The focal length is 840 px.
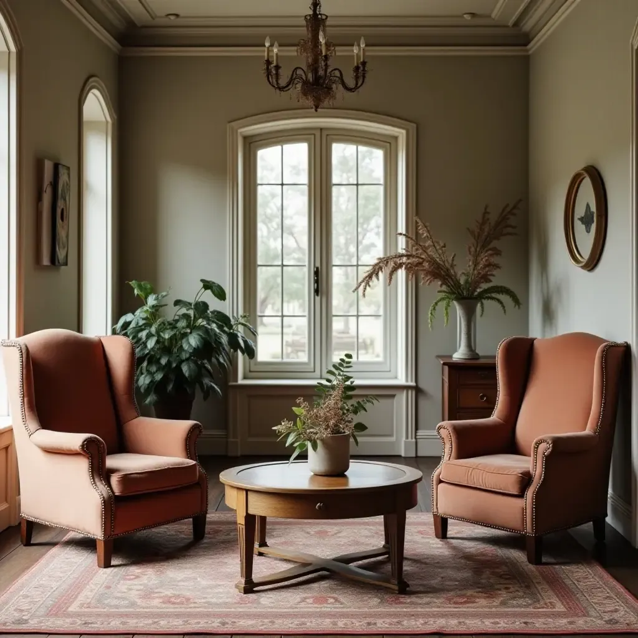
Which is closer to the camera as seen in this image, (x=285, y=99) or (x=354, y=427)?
(x=354, y=427)

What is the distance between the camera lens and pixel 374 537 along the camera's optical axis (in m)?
4.29

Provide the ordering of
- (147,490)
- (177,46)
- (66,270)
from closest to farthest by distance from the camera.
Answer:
(147,490) → (66,270) → (177,46)

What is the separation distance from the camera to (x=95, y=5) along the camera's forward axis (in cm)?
554

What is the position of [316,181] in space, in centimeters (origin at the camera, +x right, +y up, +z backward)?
(-2, 107, -649)

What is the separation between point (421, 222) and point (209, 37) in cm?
212

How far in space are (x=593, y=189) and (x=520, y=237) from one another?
162 cm

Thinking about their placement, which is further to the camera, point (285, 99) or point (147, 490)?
point (285, 99)

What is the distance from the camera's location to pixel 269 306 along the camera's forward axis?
6.54 m

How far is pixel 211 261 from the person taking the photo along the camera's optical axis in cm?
634

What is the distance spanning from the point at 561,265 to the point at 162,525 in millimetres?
3063

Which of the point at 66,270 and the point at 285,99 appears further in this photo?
the point at 285,99

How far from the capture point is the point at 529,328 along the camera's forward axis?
20.6 feet

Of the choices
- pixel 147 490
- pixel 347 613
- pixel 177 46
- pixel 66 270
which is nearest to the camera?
pixel 347 613

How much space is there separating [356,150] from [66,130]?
91.3 inches

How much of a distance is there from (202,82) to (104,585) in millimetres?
4005

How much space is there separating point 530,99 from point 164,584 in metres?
4.45

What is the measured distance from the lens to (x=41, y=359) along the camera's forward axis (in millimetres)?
4207

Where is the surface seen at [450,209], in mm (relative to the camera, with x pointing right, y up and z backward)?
(992, 823, -6297)

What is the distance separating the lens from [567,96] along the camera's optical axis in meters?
5.31

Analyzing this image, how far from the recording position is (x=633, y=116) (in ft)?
13.6

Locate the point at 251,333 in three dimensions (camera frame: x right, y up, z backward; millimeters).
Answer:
(-526, -109, -6504)

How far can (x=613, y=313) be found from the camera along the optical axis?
4457 mm
